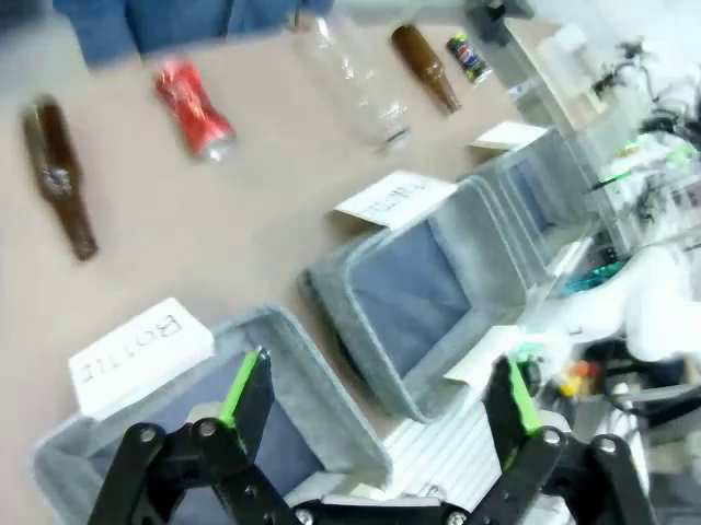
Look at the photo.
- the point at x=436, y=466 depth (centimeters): 68
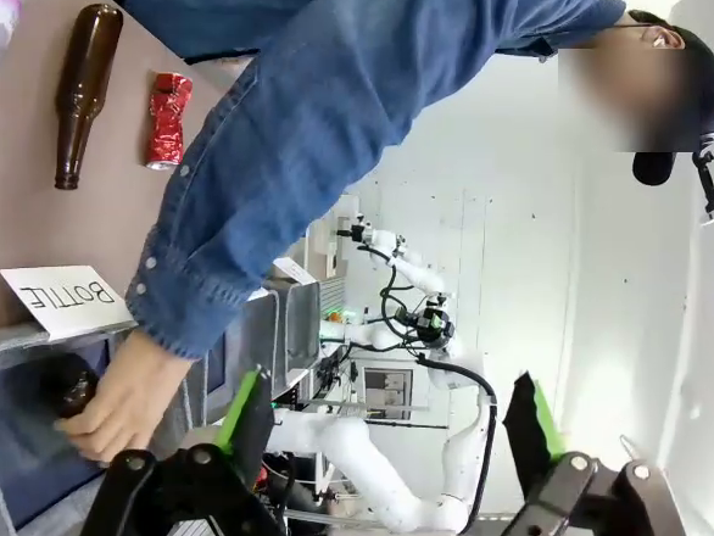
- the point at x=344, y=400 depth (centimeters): 277
